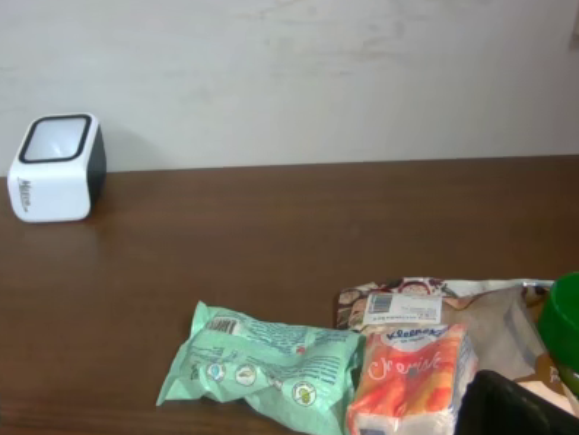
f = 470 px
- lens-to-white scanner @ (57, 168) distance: 0.473 m
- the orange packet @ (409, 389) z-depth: 0.235 m
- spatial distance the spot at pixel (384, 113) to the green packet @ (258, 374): 0.419 m
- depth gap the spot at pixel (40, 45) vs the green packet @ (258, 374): 0.273 m
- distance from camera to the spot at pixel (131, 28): 0.534 m
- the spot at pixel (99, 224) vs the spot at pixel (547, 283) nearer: the spot at pixel (547, 283)
